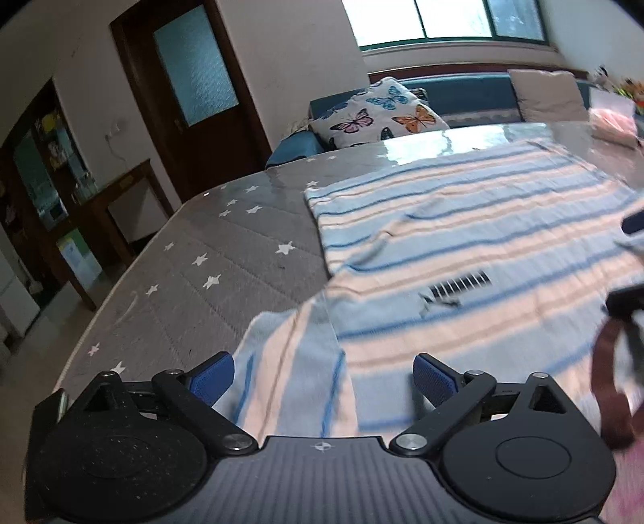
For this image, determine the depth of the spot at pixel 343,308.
204mm

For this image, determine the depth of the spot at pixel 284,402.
161mm

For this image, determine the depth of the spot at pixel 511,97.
1395mm

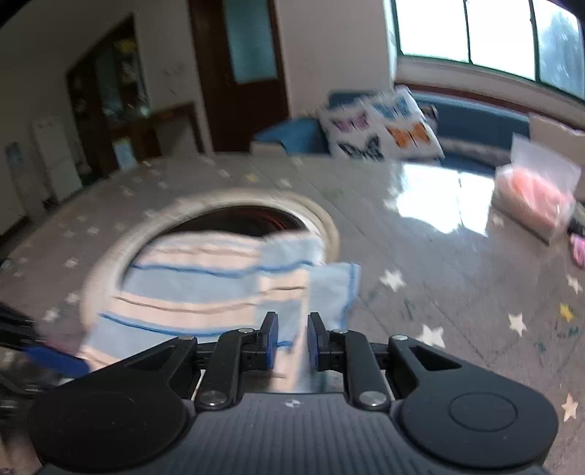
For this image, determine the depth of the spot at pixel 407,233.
286mm

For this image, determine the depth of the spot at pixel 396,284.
226mm

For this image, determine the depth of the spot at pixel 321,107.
1708mm

